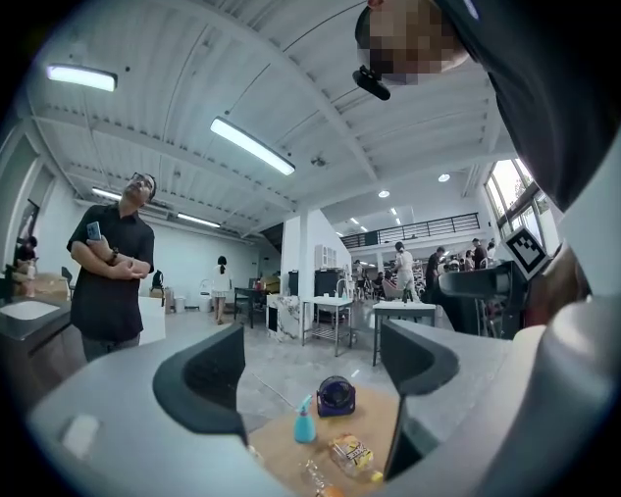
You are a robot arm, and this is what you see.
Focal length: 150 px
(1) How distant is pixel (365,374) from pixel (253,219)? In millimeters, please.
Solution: 4412
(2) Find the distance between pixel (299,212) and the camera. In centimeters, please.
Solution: 319.3
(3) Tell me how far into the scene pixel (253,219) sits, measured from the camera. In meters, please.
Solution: 4.259
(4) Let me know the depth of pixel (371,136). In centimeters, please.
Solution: 159.6
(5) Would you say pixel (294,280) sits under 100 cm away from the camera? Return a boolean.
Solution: false
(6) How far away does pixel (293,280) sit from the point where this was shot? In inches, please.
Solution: 127.6
